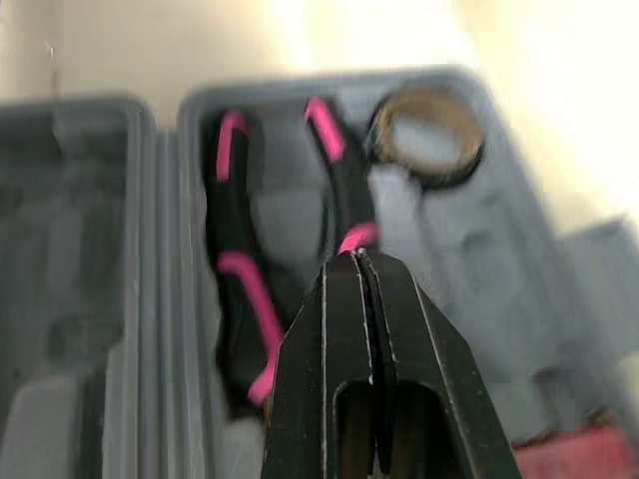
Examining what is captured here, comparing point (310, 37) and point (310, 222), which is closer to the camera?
point (310, 222)

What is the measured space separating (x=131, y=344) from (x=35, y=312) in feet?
0.14

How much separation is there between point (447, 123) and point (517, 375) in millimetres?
92

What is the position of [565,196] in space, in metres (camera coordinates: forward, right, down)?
(0.149, 0.095, -0.018)

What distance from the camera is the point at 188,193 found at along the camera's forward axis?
125 mm

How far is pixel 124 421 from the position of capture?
98 mm

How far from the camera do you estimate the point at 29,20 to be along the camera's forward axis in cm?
18.6

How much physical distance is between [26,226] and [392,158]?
0.13m

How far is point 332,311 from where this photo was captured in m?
0.07

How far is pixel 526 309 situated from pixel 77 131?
164 millimetres

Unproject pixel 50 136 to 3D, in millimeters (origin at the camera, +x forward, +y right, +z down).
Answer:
(139, -96, -38)

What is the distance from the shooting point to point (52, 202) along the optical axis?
0.14 meters

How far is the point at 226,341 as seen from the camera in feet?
0.36

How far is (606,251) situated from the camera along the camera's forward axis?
12.1 centimetres

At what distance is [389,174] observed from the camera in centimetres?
13.9

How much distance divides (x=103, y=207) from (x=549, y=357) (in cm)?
15.6

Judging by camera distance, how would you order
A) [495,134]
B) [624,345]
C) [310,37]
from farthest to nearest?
1. [310,37]
2. [495,134]
3. [624,345]

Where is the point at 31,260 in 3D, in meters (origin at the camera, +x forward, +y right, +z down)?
(0.127, -0.093, 0.006)

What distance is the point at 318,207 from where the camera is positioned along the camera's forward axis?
141 mm

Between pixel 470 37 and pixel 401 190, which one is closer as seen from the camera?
pixel 401 190

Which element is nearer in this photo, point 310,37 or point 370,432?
point 370,432

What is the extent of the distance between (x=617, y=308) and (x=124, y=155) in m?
0.17

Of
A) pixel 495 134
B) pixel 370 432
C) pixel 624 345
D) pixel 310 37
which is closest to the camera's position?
pixel 370 432
